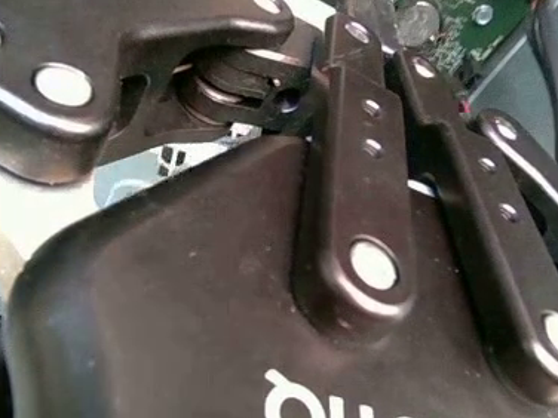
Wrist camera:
pixel (422, 163) distance from lens: 9.6 centimetres
pixel (15, 120) z distance from camera: 6.4 centimetres
spatial distance pixel (435, 245) to pixel (422, 163): 2.0 centimetres
pixel (199, 383) camera distance: 5.2 centimetres
range to pixel (435, 245): 8.1 centimetres
pixel (309, 316) camera depth: 6.2 centimetres
